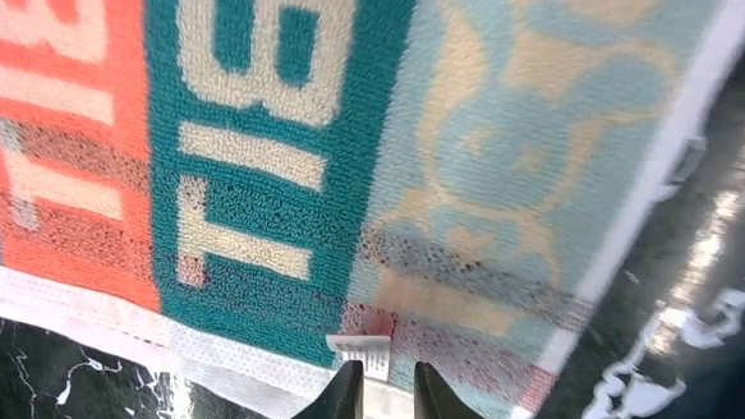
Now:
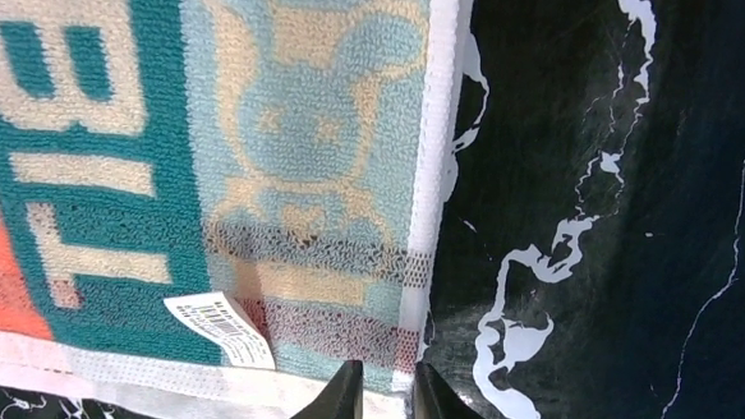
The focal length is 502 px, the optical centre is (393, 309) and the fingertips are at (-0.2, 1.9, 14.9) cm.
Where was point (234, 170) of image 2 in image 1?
[417, 182]
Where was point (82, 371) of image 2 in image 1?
[182, 348]
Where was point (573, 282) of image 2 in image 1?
[720, 352]
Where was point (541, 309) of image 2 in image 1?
[676, 370]
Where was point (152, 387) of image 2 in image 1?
[247, 376]
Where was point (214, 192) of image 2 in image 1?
[386, 199]
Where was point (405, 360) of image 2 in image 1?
[528, 397]
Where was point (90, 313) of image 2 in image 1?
[211, 294]
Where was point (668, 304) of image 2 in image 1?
out of view
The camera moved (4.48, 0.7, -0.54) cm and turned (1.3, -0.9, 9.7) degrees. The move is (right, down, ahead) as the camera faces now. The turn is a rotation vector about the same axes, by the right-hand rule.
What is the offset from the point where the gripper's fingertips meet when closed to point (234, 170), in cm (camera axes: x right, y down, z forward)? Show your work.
Same point in image 1: (417, 182)
Lens distortion: small
Corrected for the turn = (417, 182) rotated by (-1.3, 0.9, -9.7) degrees = (404, 191)
Parallax in x = 404 - 234 = 170 px
Pixels from centre = 404 - 393 = 11 px
Depth = (focal length * move right - pixels from centre * move ahead) / parallax = (502 * 4.48 - 11 * (-0.54)) / 170 = (2248.96 - (-5.94)) / 170 = 2254.9 / 170 = 13.3 cm
Right of the camera = (x - centre x) * depth / focal length = (234 - 393) * 13.3 / 502 = -4.2 cm
Down from the camera = (y - centre y) * depth / focal length = (170 - 309) * 13.3 / 502 = -3.7 cm
From the fingertips = (right, down, depth) - fingertips = (-4.2, -3.7, 13.3) - (-0.2, 1.9, 14.9) = (-4.0, -5.6, -1.6) cm
Would closing now pinch that exact spot? no
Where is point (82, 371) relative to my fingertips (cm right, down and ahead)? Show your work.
Same point in image 1: (182, 348)
Lens distortion: small
Corrected for the turn = (182, 348) rotated by (-1.3, 0.9, -9.7) degrees = (201, 393)
Parallax in x = 201 - 82 = 119 px
Pixels from centre = 201 - 393 = -192 px
Depth = (focal length * move right - pixels from centre * move ahead) / parallax = (502 * 4.48 - (-192) * (-0.54)) / 119 = (2248.96 - 103.68) / 119 = 2145.28 / 119 = 18.0 cm
Right of the camera: about -11.3 cm
Down from the camera: about 2.2 cm
From the fingertips = (right, down, depth) - fingertips = (-11.3, 2.2, 18.0) - (-0.2, 1.9, 14.9) = (-11.1, 0.3, 3.1) cm
Would closing now pinch that exact spot? no
